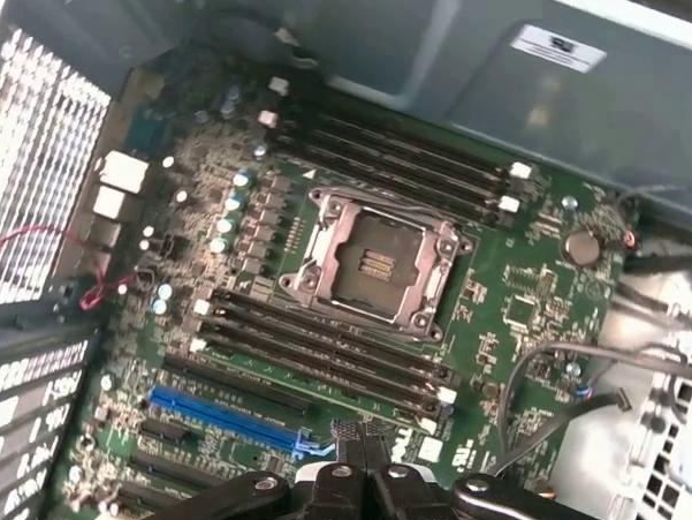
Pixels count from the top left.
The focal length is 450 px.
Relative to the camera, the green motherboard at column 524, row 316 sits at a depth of 10.9 in.
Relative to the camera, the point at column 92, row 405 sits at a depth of 10.7 in.
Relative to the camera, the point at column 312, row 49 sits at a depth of 9.5 in.
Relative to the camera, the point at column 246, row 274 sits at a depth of 10.8 in.
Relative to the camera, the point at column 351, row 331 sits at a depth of 10.8 in.
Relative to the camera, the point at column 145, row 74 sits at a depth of 9.9 in.
